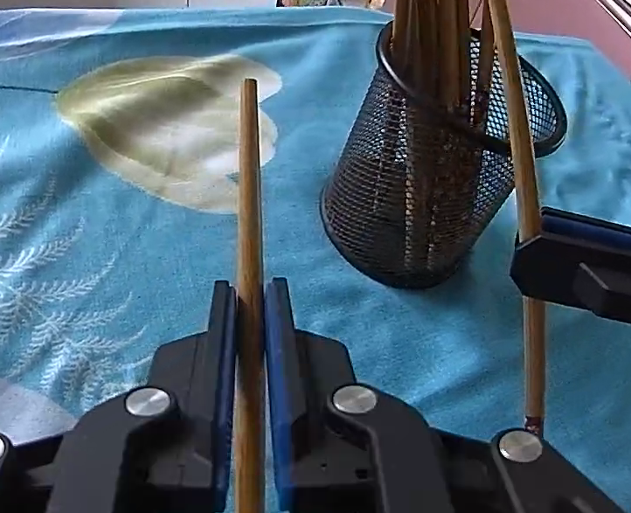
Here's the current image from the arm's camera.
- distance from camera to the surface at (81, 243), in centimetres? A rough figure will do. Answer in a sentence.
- From the viewpoint of this photo, the surface at (81, 243) is 22 cm away.
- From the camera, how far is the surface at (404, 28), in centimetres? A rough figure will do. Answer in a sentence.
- The depth of the surface at (404, 28) is 21 cm.
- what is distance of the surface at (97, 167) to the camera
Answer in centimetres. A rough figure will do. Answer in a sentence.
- In camera coordinates, the surface at (97, 167) has a depth of 25 cm.
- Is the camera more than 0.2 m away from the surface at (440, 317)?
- Yes.
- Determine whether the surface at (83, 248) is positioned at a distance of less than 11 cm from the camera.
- No.
